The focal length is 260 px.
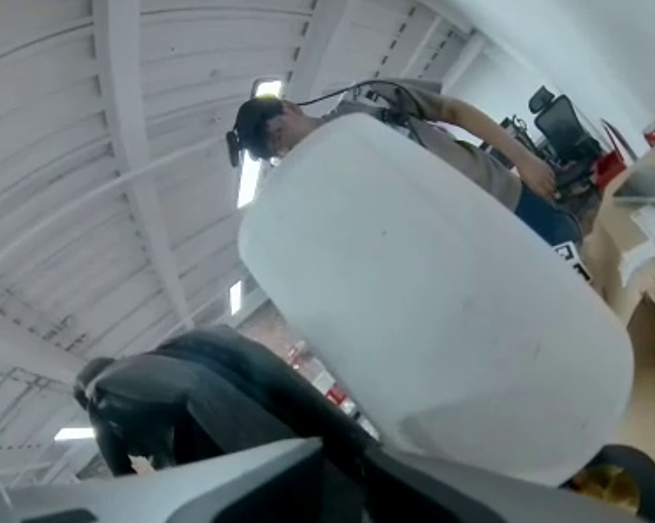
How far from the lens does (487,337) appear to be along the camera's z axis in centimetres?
7.6

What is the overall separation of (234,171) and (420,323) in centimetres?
339.6

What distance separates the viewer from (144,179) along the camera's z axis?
1.890 metres

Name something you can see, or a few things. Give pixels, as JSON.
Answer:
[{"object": "backpack", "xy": [209, 392]}]

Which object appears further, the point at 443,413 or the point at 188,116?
the point at 188,116

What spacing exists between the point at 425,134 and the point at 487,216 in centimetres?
80.8

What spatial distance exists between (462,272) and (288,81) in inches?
122.91

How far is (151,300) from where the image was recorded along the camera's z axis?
3417 mm

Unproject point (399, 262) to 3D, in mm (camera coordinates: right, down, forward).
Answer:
(25, 0, 89)

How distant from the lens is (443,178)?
0.321 ft

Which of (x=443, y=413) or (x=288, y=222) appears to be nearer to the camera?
(x=443, y=413)

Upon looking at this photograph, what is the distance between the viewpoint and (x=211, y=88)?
1.971 meters

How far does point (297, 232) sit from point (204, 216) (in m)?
3.524

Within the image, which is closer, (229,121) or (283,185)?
(283,185)

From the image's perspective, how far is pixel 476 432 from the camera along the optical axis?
70 mm

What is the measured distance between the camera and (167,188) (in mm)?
2426

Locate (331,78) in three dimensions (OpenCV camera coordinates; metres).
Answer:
(0.014, -2.206, 2.958)

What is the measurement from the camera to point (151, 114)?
67.95 inches
